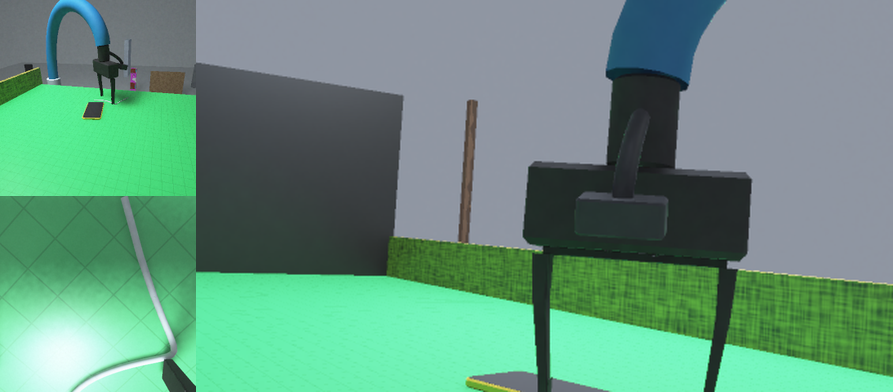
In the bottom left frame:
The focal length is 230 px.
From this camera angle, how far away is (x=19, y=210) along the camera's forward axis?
130 millimetres

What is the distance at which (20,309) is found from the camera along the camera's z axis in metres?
0.14

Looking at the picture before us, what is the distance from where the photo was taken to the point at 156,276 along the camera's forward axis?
145 millimetres

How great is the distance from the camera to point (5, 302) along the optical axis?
140 millimetres

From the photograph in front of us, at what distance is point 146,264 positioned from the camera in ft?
0.46

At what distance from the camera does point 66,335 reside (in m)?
0.15

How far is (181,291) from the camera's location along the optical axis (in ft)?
0.49

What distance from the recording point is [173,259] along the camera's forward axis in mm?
144

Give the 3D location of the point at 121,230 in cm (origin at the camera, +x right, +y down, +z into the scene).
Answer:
(1.3, -3.7, 13.7)

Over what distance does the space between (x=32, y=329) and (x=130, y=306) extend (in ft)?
0.21

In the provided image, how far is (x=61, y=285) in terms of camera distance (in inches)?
5.54

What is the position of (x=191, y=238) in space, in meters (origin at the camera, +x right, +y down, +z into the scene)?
(0.055, -0.033, 0.142)

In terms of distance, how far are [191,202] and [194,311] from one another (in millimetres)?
65

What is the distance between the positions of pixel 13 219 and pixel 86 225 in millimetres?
42

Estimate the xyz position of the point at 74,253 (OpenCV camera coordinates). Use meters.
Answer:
(-0.014, -0.024, 0.138)
